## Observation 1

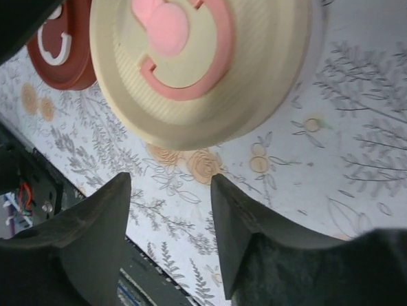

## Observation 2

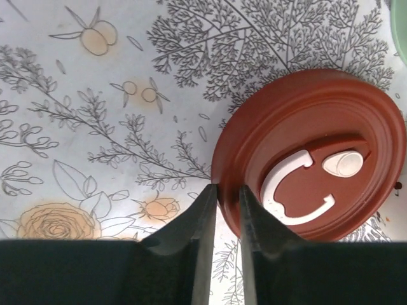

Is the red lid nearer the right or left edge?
right
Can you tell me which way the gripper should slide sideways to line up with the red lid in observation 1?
left
